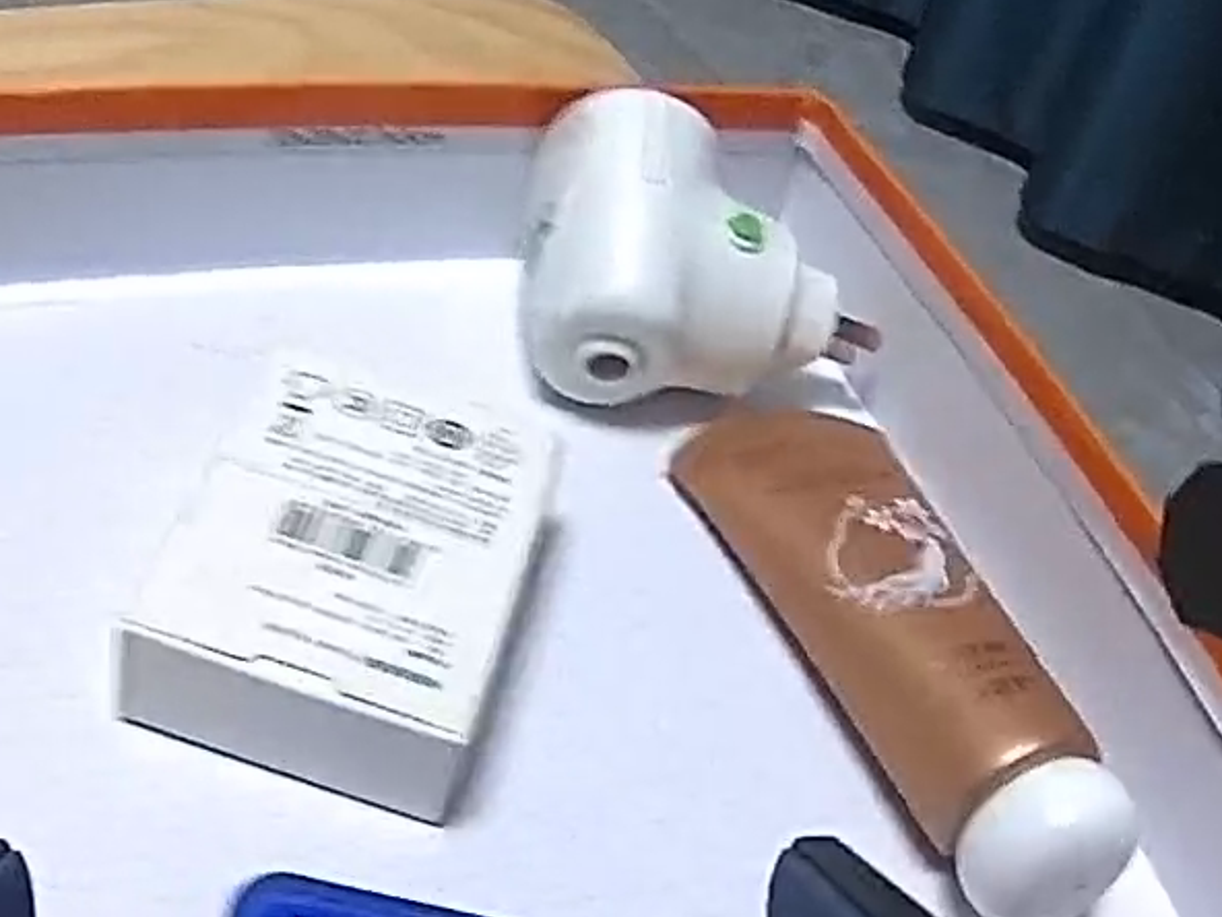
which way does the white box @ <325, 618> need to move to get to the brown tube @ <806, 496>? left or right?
right
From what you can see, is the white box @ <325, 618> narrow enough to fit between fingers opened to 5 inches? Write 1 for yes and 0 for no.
1
